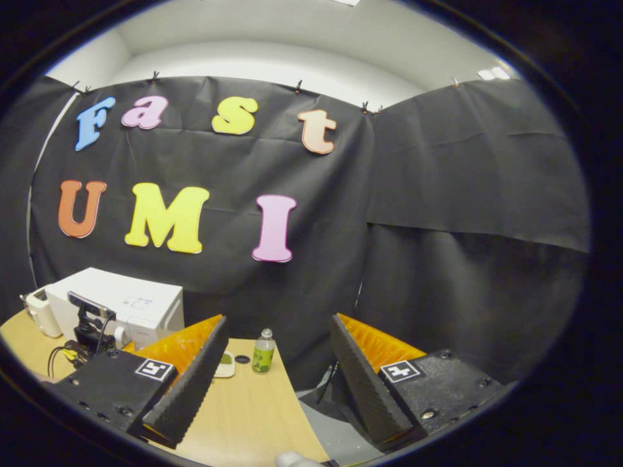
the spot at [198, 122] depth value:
721mm
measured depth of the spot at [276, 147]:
860mm
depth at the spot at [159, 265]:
700mm
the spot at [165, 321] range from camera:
408mm
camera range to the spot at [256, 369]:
512mm
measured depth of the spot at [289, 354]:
939mm
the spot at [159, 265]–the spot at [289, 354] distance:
833mm
